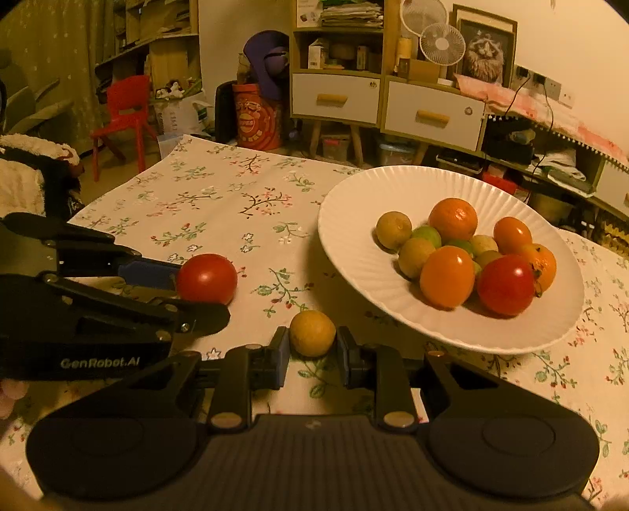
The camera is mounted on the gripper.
I'd like to know which is nearer the camera: the small yellow-brown fruit at (x=313, y=332) or the white plate at (x=350, y=250).
the small yellow-brown fruit
How do the point at (x=210, y=149) and the point at (x=348, y=221) compare, which is closer to the camera?
the point at (x=348, y=221)
Who's closer to the camera, the point at (x=225, y=57) or the point at (x=381, y=177)?
the point at (x=381, y=177)
Determine the additional camera distance of the point at (x=493, y=172) over the point at (x=489, y=371). Round it. Say it as you would aloud.
thirty-one inches
I want to know how far the small yellow-brown fruit at (x=313, y=332) is from the white plate at (x=350, y=250). Round it. Say it as you would aloud.
three inches
depth from camera for the point at (x=423, y=324)
Round it. Say it as you would aloud.
five inches
